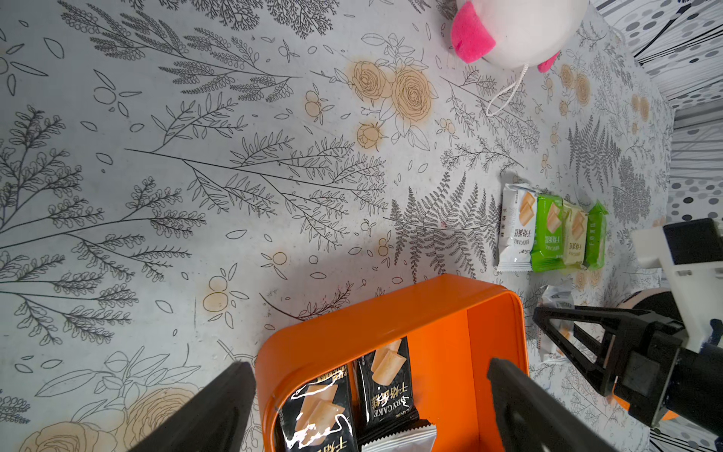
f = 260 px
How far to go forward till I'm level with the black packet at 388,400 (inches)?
around 2 in
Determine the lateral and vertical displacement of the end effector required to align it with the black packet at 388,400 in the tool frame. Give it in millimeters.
right by 15 mm; down by 96 mm
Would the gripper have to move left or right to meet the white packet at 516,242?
right
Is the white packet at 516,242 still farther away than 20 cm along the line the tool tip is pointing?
no
